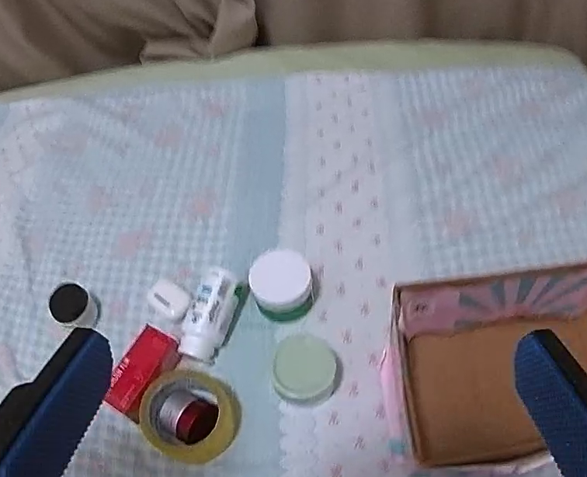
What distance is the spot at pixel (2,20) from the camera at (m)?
The camera is 0.807 m from the spot at pixel (2,20).

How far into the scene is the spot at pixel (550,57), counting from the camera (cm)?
It's 77.4 cm away.

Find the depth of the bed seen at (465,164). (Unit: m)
Depth: 0.633 m.

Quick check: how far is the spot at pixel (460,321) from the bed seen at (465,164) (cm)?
It's about 25.7 cm.

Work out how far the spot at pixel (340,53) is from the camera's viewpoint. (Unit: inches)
Roughly 32.6 in from the viewpoint.

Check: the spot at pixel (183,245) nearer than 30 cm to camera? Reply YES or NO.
NO

